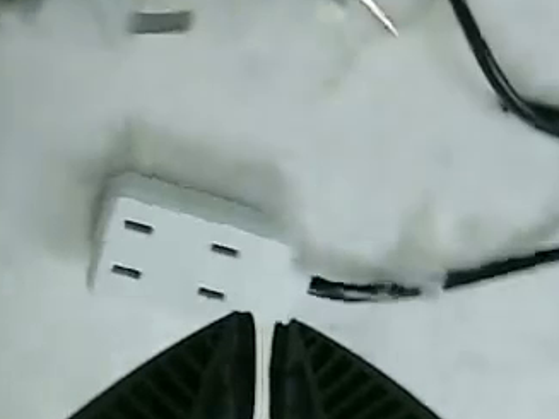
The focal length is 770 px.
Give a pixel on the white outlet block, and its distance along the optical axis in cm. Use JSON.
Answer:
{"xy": [178, 252], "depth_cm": 20.5}

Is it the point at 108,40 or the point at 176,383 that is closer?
the point at 176,383

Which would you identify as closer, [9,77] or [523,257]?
[9,77]

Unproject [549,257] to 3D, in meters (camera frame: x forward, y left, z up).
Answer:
(0.223, -0.078, -0.014)

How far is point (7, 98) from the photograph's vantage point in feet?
0.649

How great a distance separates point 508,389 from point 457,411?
0.017m

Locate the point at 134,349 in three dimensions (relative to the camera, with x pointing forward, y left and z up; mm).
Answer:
(219, 41, -40)

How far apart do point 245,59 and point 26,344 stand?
0.099m

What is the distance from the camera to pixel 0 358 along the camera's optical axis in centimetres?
21.5

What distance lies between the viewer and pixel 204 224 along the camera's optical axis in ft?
0.676

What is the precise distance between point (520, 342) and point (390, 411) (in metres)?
0.136

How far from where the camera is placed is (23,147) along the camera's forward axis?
20.1cm

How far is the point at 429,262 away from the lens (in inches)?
8.73

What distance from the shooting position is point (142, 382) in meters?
0.114

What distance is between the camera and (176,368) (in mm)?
119

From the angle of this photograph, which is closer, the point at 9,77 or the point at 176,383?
the point at 176,383

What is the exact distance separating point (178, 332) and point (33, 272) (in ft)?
0.141

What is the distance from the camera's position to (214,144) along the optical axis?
0.677ft
